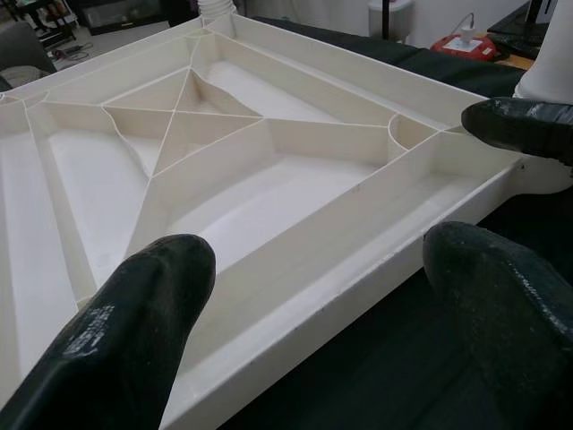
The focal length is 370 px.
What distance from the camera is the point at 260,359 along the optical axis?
5.04 inches

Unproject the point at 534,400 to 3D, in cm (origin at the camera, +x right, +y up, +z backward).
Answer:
(4.0, -3.3, -6.1)

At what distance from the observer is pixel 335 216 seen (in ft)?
0.630

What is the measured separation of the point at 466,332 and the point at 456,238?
22 mm

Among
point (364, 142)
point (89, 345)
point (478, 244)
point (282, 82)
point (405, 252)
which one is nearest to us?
point (89, 345)

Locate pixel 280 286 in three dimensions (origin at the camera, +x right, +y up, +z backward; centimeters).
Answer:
(-0.8, -3.8, -18.3)

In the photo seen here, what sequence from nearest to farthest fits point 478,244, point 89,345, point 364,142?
1. point 89,345
2. point 478,244
3. point 364,142

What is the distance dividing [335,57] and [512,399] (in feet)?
0.958

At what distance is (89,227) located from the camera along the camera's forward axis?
237 millimetres

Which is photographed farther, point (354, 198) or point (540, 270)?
point (354, 198)

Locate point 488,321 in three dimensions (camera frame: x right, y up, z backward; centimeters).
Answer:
(3.9, -2.3, -7.4)

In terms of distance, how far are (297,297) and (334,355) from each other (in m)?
0.031

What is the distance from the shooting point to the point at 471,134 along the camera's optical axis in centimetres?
20.5

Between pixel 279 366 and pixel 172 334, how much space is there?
8.2 centimetres

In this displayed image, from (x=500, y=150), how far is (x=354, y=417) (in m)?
0.155

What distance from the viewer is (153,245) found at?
0.082m

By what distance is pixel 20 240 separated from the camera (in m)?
0.230

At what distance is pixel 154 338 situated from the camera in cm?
6.6

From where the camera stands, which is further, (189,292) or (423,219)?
(423,219)

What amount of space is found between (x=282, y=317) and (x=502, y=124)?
0.459 feet

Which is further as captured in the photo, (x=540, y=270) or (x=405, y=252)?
(x=405, y=252)

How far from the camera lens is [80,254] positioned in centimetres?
21.4

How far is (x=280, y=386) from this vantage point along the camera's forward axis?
157mm
